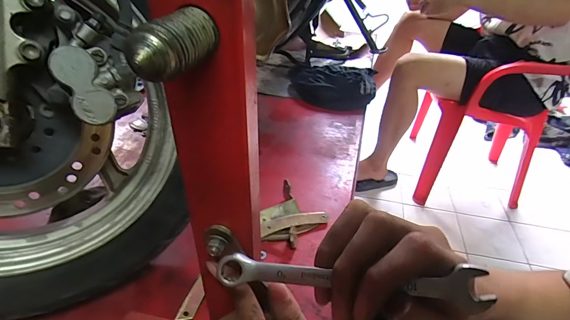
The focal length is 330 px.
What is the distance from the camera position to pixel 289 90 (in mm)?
969

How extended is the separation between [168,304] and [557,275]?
0.444m

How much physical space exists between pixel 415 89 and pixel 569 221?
117.5cm

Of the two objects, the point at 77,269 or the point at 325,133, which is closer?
the point at 77,269

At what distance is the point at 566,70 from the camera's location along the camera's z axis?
1000 mm

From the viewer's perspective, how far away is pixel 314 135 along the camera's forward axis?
774 mm

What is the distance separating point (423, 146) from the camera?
1.620m

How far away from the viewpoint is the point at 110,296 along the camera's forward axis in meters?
0.430

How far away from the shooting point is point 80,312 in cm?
40.9

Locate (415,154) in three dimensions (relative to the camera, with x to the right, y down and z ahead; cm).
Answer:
(67.9, -2.8, 170.6)

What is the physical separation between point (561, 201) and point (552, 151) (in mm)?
298

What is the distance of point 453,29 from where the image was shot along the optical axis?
1389 mm

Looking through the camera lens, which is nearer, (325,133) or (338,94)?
(325,133)

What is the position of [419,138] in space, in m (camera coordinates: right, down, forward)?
(0.681, -0.110, 1.663)

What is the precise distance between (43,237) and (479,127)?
201.6 centimetres

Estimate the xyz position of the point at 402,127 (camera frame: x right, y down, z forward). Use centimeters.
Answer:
(44.3, -12.0, 123.5)

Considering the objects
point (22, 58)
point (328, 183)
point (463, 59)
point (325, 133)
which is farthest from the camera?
point (463, 59)

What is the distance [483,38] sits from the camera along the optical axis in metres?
1.226

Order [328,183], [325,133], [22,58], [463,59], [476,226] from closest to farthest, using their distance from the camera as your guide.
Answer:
[22,58], [328,183], [325,133], [463,59], [476,226]

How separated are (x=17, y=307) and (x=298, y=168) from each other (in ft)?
1.491

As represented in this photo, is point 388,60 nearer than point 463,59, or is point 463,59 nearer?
point 463,59

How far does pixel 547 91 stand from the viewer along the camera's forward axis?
3.526ft

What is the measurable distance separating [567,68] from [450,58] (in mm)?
342
